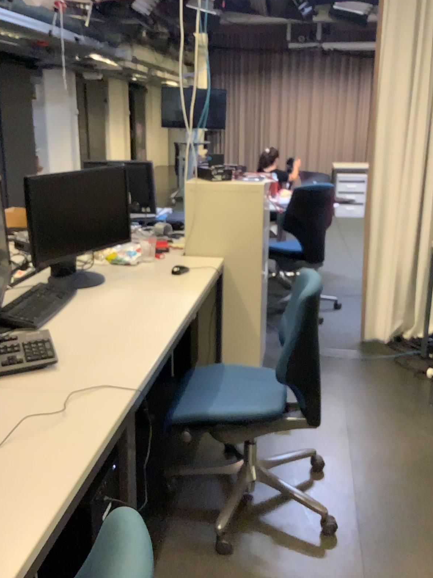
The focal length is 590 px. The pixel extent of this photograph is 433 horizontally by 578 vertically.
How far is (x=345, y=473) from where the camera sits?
250 cm

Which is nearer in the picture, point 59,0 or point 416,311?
point 59,0

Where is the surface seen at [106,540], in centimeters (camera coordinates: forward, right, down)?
(89, -16, 37)

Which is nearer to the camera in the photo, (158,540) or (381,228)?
(158,540)

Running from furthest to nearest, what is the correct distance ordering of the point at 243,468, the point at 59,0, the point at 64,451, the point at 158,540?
the point at 59,0, the point at 243,468, the point at 158,540, the point at 64,451

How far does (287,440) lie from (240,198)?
120 cm

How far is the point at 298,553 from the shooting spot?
2055 millimetres

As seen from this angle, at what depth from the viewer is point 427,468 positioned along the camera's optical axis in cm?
254

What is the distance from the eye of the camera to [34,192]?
230 centimetres

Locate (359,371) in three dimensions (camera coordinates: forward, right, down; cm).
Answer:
(351, 84, 49)

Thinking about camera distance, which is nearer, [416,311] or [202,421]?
[202,421]

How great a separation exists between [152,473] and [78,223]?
3.51 feet

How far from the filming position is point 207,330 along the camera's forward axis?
3135mm

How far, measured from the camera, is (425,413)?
3.00 m

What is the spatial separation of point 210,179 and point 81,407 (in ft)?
6.15

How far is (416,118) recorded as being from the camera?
353 cm

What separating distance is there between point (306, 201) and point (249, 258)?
125 cm

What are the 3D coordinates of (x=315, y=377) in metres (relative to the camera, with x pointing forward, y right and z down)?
(2.13, 0.35, 0.32)

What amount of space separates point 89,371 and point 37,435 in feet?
1.16

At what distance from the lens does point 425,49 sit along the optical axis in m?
3.42

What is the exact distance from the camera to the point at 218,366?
2.52 metres

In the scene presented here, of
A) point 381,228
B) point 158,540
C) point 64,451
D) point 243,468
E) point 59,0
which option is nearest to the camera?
point 64,451

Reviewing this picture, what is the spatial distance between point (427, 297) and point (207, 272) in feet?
5.67
